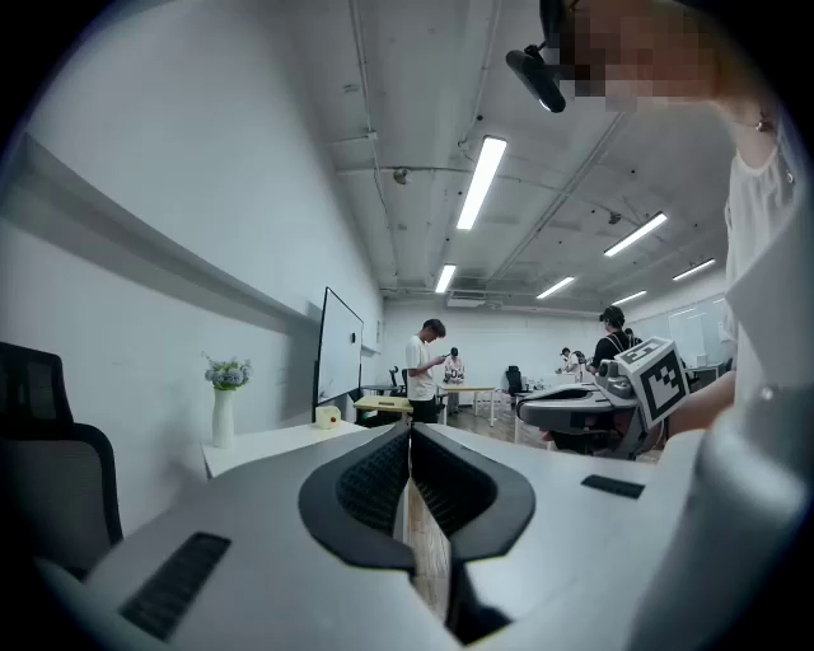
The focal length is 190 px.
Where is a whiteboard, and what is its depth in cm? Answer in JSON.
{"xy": [338, 350], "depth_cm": 178.7}
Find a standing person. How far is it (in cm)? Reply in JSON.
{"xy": [424, 369], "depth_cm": 197.7}
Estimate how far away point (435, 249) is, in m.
3.839
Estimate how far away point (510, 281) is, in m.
5.291
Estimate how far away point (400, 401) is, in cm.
224.6
